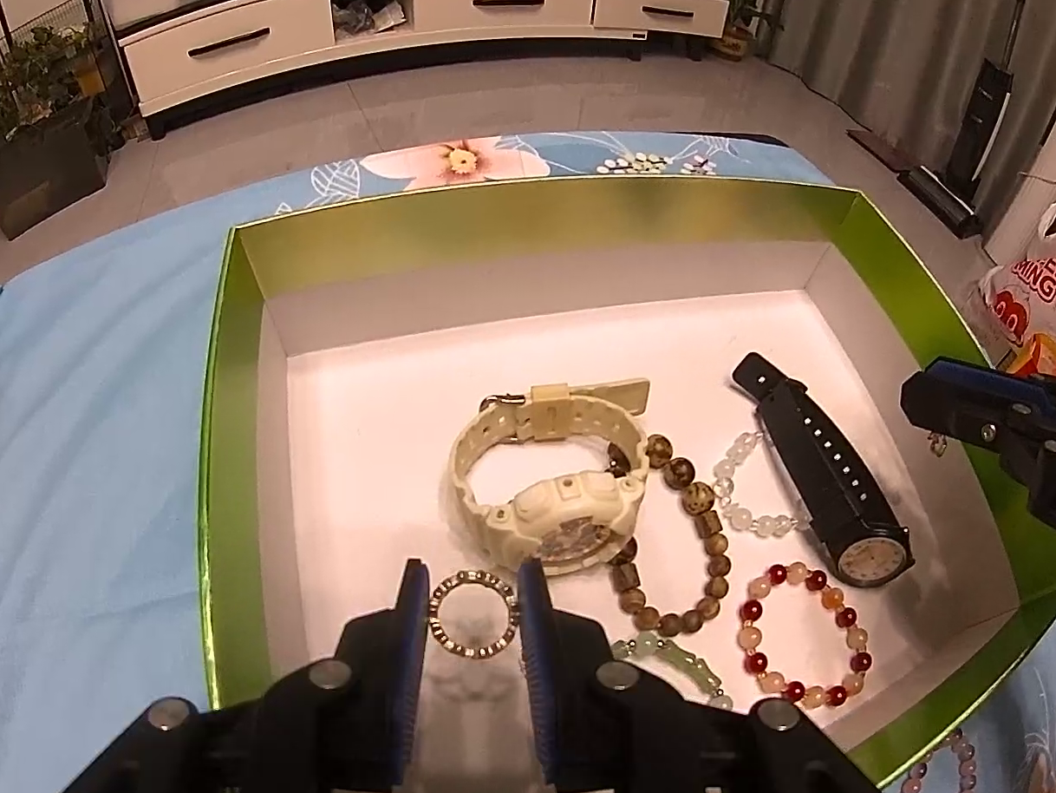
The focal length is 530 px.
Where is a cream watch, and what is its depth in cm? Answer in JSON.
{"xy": [574, 520], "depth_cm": 14.2}
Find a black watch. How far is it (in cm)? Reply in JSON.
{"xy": [858, 528], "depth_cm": 15.2}
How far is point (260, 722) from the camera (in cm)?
6.4
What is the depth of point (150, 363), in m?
0.220
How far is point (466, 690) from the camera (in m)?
0.154
